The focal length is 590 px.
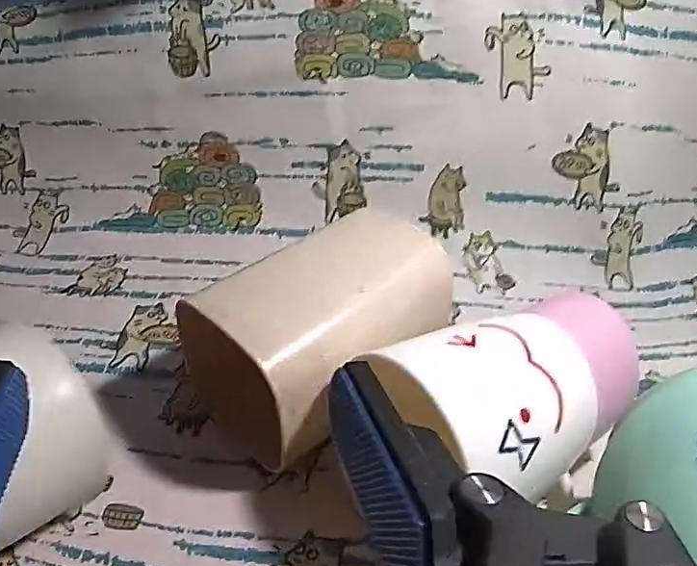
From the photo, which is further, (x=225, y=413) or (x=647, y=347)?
(x=647, y=347)

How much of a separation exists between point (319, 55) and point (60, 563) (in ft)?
0.972

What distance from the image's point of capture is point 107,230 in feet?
1.213

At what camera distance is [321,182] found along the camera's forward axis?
0.370m

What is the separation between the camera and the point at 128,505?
220 mm

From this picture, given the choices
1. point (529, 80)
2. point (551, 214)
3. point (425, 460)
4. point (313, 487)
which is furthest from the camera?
point (551, 214)

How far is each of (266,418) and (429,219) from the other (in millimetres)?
197

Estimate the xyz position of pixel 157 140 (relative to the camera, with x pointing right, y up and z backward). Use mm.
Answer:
(-123, 93, -362)

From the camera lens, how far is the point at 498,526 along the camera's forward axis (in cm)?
7.9

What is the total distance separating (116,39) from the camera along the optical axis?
0.326 metres

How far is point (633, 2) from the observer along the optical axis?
1.009 ft

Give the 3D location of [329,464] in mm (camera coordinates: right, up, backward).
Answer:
(-5, -76, -243)

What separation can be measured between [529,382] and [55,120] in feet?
1.106

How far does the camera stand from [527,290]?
0.352m

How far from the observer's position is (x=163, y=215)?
1.225 ft

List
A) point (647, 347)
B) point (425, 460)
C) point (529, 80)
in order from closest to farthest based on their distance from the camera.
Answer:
point (425, 460) < point (647, 347) < point (529, 80)

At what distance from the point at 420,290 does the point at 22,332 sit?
15.7cm

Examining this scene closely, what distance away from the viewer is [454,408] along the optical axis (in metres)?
0.167

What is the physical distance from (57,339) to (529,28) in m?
0.325

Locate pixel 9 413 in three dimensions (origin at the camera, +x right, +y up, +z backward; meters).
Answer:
(-0.063, -0.027, -0.097)

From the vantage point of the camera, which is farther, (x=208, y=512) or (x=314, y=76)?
(x=314, y=76)

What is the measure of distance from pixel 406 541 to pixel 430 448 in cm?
2.0

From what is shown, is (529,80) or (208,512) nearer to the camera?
(208,512)
